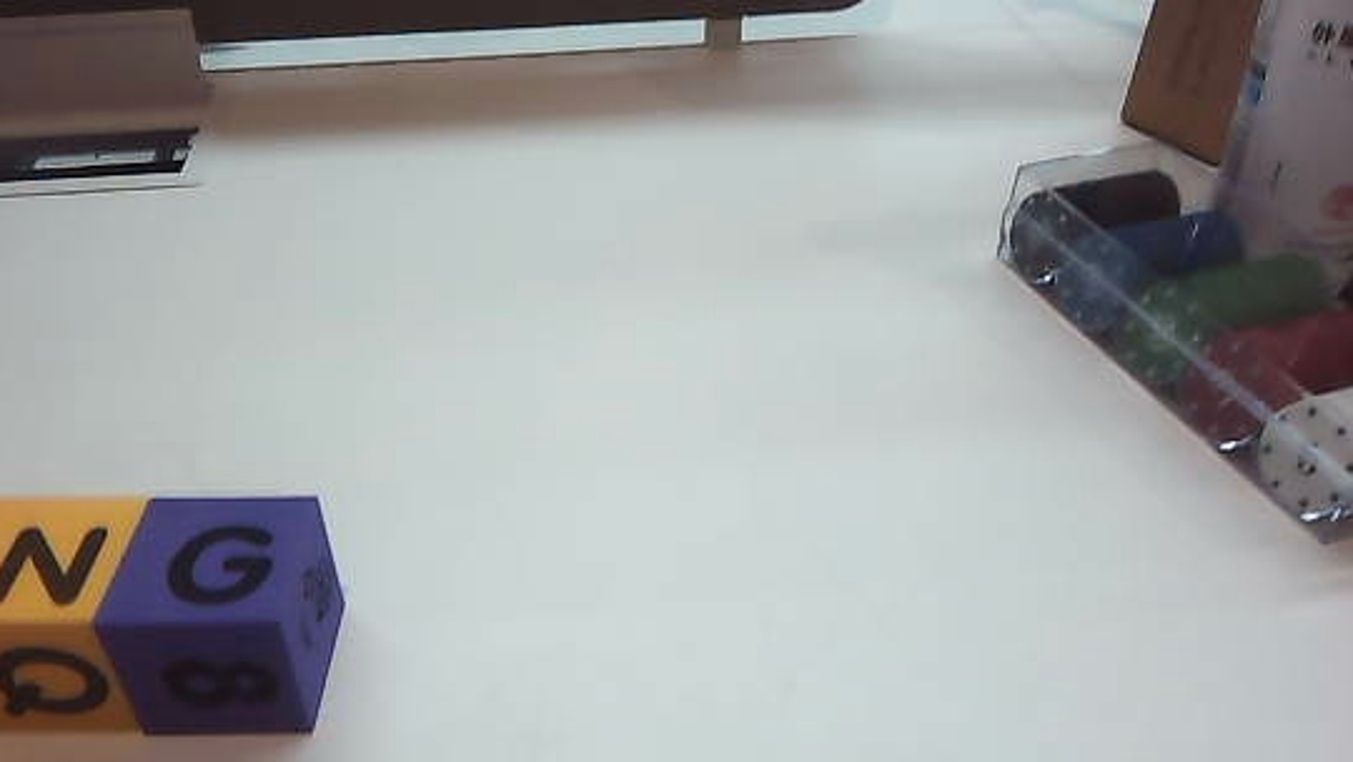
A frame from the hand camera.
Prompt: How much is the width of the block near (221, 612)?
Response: About 7.6 cm

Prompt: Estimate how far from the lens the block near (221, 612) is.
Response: About 31.5 cm

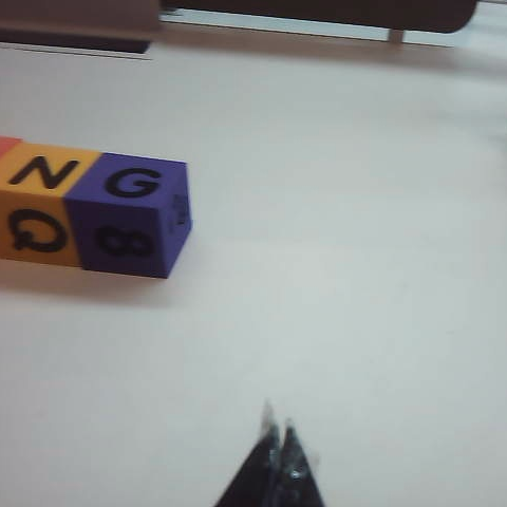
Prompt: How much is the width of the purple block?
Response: About 7.3 cm

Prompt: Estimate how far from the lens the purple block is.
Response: About 25.8 cm

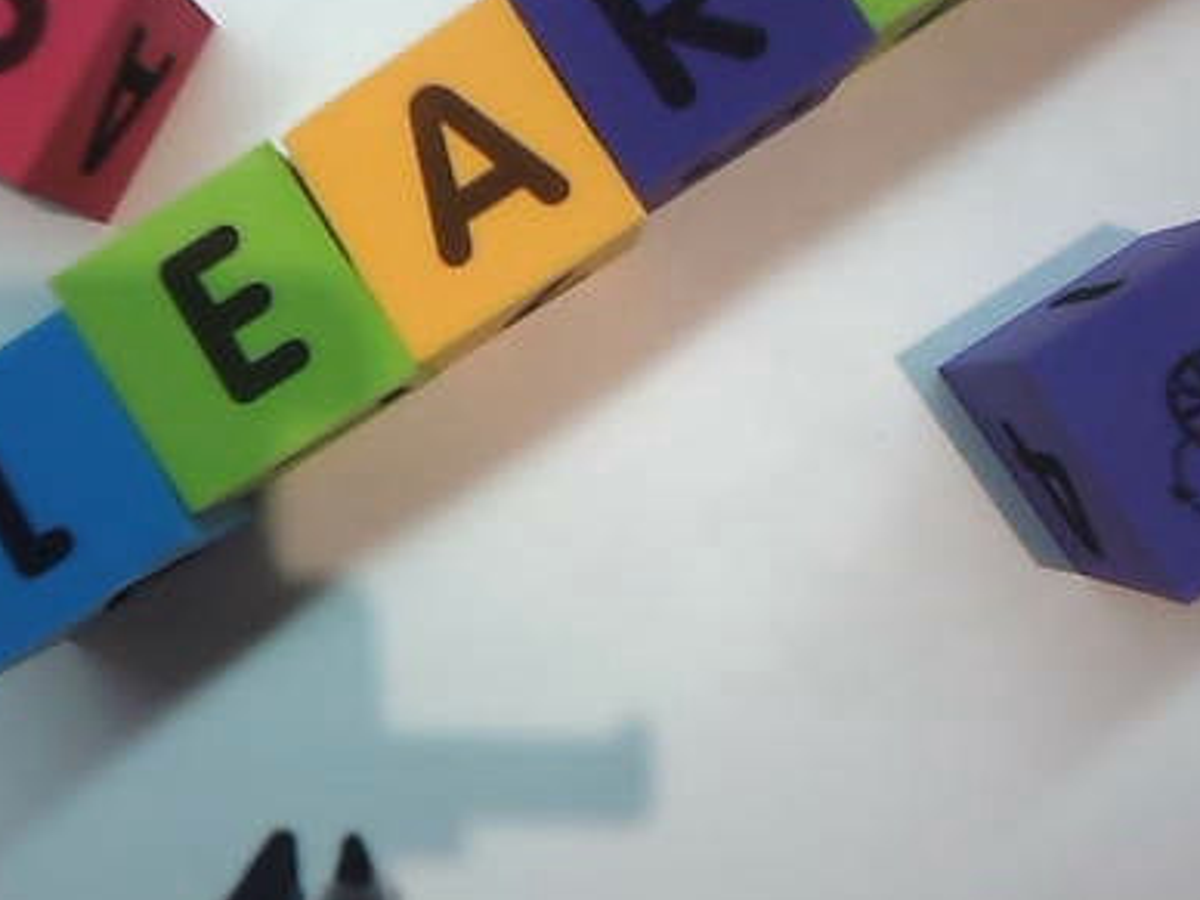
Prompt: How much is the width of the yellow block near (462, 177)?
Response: About 4.8 cm

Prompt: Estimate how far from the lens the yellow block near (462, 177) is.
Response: About 25.2 cm

